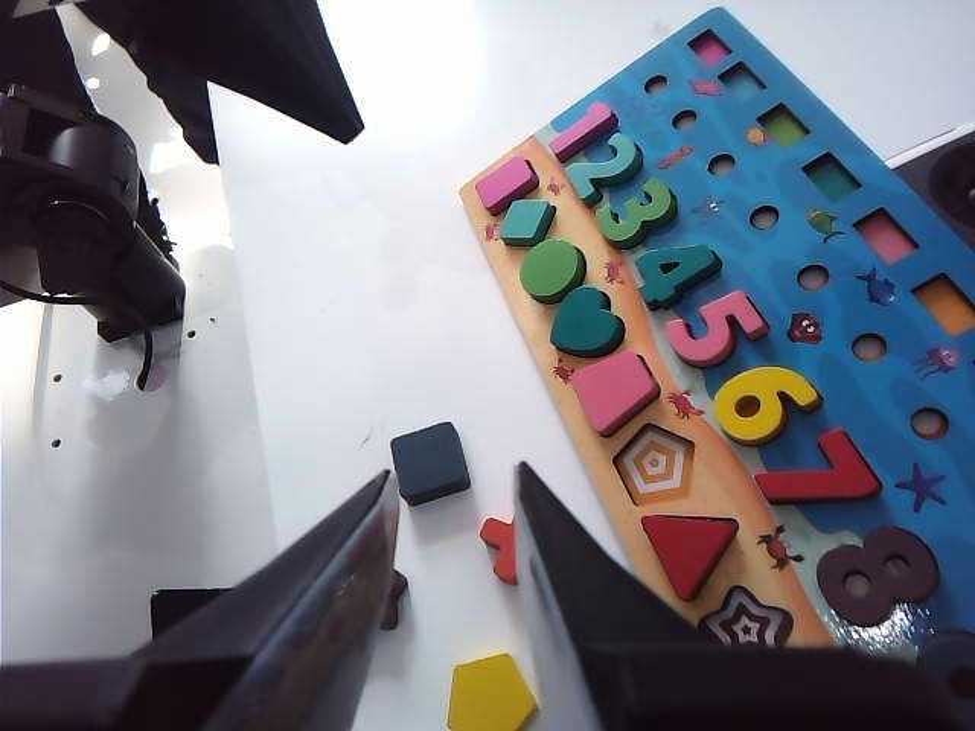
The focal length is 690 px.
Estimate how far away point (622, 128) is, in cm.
37.6
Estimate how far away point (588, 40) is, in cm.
46.6
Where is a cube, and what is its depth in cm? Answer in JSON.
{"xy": [428, 462], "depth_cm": 32.7}
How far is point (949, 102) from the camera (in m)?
0.352
